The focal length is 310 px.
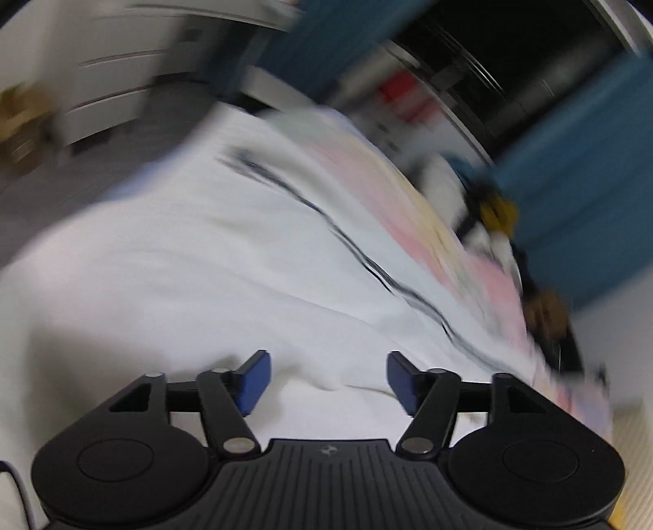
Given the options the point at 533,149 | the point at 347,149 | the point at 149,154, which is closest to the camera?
the point at 347,149

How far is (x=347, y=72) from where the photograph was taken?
4.981ft

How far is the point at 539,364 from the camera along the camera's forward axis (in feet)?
3.302

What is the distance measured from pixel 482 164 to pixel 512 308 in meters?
1.195

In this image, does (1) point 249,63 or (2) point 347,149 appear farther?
(1) point 249,63

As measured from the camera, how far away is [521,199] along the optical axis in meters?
1.627

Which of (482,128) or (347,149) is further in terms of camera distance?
(482,128)

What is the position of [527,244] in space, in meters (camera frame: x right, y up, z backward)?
(1.332, 0.273, -1.770)

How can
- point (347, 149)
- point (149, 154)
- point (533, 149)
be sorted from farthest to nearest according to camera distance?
point (533, 149)
point (149, 154)
point (347, 149)

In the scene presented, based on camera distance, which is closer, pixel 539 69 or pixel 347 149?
pixel 347 149

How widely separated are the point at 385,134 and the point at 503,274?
3.883 feet

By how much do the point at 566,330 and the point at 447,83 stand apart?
1.715 metres

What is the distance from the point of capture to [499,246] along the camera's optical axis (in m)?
1.357

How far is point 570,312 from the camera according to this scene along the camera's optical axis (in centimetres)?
161.4

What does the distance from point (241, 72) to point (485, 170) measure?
1.645 metres

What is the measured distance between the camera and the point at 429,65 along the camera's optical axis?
155.7cm

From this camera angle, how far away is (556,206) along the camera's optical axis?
155.4 centimetres

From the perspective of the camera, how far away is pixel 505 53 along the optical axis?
132.4cm

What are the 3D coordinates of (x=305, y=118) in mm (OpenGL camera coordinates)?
(-55, 346, -572)

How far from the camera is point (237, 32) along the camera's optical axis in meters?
1.388

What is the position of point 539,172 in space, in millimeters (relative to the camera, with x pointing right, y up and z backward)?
(1271, 690, -1474)

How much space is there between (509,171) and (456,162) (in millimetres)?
351

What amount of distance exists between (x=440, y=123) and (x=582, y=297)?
5.580ft
